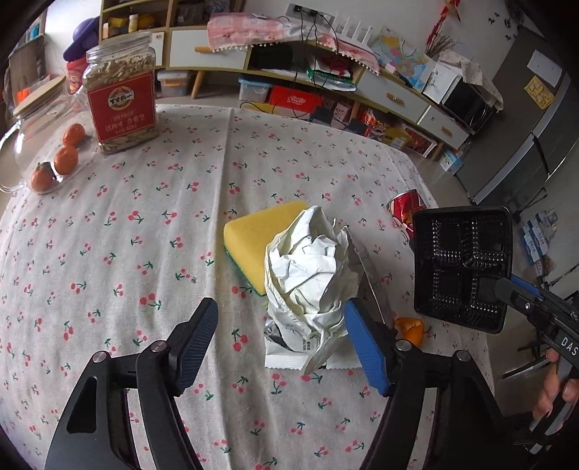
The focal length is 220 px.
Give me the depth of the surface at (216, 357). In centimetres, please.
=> approx. 14.1 centimetres
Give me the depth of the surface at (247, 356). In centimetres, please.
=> approx. 15.0 centimetres
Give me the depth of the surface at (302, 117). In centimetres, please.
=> approx. 98.4 centimetres
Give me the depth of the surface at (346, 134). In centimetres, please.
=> approx. 36.6 centimetres
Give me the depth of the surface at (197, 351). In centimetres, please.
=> approx. 7.8 centimetres
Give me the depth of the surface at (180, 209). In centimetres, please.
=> approx. 19.5 centimetres
